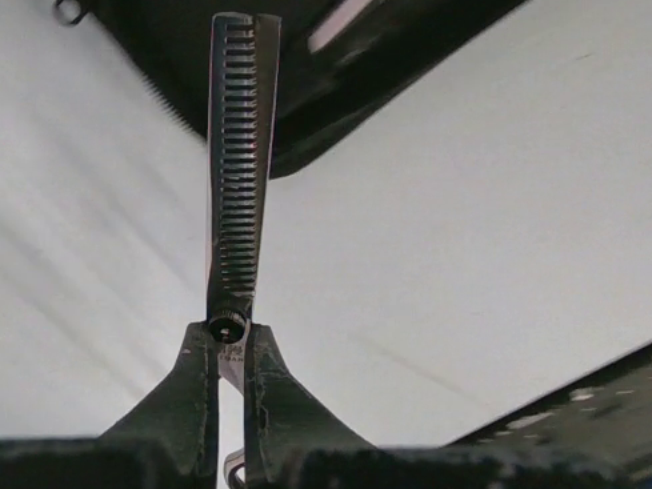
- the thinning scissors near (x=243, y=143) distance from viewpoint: 4 in
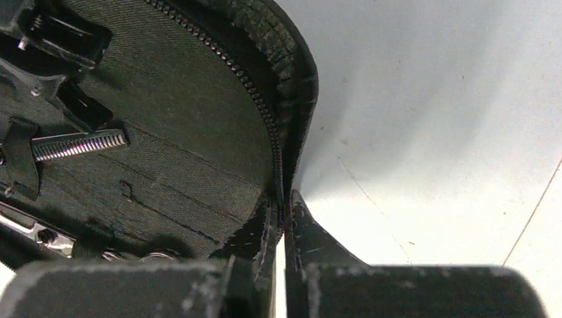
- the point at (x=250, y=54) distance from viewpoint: 5 in
